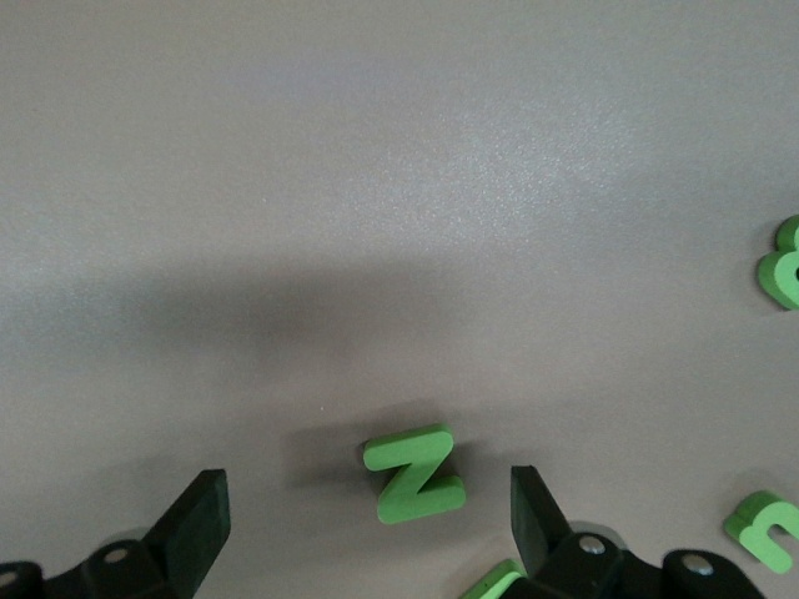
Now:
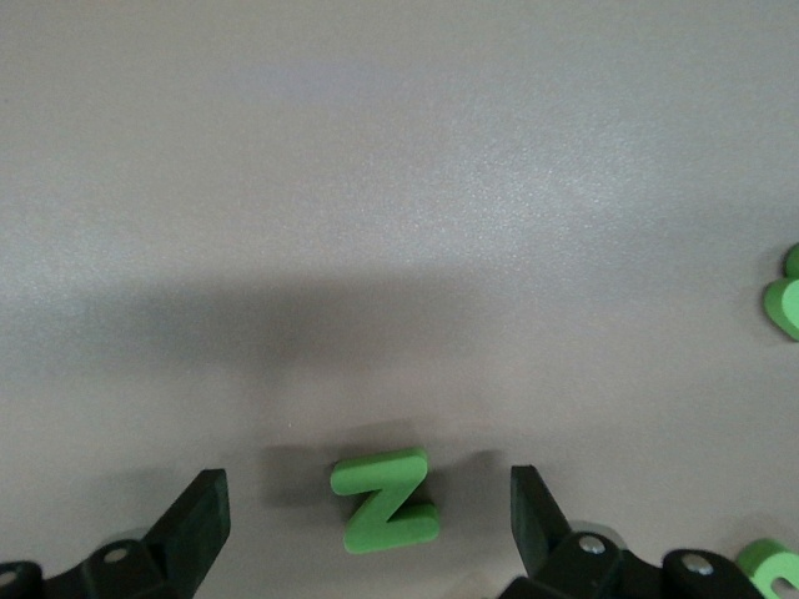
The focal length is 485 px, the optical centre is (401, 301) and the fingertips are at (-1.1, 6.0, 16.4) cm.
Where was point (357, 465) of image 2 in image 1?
[387, 442]
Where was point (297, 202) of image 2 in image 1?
[320, 197]
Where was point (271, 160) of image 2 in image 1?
[293, 157]
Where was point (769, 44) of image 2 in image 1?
[760, 31]
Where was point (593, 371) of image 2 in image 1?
[602, 345]
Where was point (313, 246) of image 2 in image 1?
[337, 238]
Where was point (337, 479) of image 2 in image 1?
[369, 456]
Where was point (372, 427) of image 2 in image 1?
[399, 406]
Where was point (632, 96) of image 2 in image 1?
[633, 85]
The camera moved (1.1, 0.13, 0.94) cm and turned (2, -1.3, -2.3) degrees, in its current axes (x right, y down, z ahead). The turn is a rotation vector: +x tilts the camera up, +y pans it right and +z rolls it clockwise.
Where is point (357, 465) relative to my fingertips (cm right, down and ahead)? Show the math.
In image 1: (387, 442)
Lens distortion: small
With the camera's turn undone = (387, 442) rotated by (-2, 1.3, 2.3) degrees = (392, 460)
Shift in x = 392 − 357 = 35 px
Pixels from centre = 392 − 401 = -9 px
Depth = (focal length × move right − pixels from centre × move ahead) / shift = (485 × 1.1 − (-9) × 0.94) / 35 = (533.5 − (-8.46)) / 35 = 541.96 / 35 = 15.5 cm
Right of the camera = (x − centre x) × depth / focal length = (357 − 401) × 15.5 / 485 = -1.4 cm
Down from the camera = (y − centre y) × depth / focal length = (465 − 301) × 15.5 / 485 = 5.2 cm
Offset = (right, down, depth) − fingertips = (-1.4, 5.2, 15.5) − (-1.1, 6.0, 16.4) = (-0.3, -0.8, -0.9) cm
Would the fingertips close on that exact spot? yes
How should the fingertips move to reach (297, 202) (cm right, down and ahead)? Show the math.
In image 1: (320, 197)
Lens distortion: small
With the camera's turn undone = (320, 197) rotated by (-2, 1.3, 2.3) degrees = (336, 212)
Shift in x = 336 − 297 = 39 px
Pixels from centre = 336 − 401 = -65 px
Depth = (focal length × move right − pixels from centre × move ahead) / shift = (485 × 1.1 − (-65) × 0.94) / 39 = (533.5 − (-61.1)) / 39 = 594.6 / 39 = 15.2 cm
Right of the camera = (x − centre x) × depth / focal length = (297 − 401) × 15.2 / 485 = -3.3 cm
Down from the camera = (y − centre y) × depth / focal length = (202 − 301) × 15.2 / 485 = -3.1 cm
Offset = (right, down, depth) − fingertips = (-3.3, -3.1, 15.2) − (-1.1, 6.0, 16.4) = (-2.2, -9.1, -1.2) cm
Would the fingertips close on that exact spot? no
